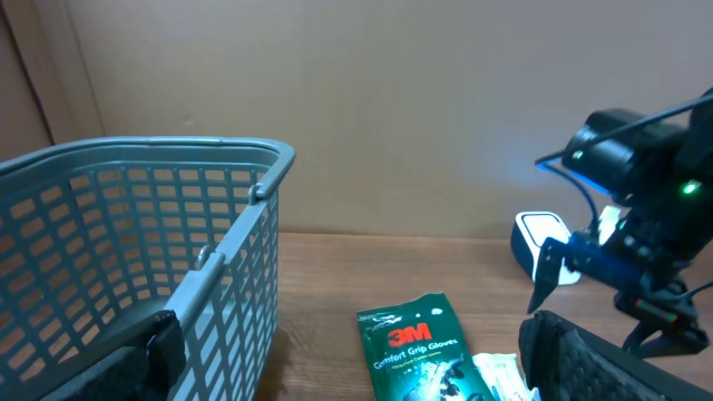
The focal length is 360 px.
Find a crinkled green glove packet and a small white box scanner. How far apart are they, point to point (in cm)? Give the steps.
Crinkled green glove packet: pixel (419, 362), depth ≈ 44.5 cm
Small white box scanner: pixel (538, 224), depth ≈ 66.5 cm
Offset across the image ≈ 30.1 cm
Depth offset = 66.5 - 44.5 = 22.0 cm
Distance = √(offset across the image² + depth offset²) = √(30.1² + 22.0²) = 37.3 cm
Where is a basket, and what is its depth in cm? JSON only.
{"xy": [125, 206], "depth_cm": 51.2}
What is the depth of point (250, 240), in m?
0.29
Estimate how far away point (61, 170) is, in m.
0.43
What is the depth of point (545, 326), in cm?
8.9
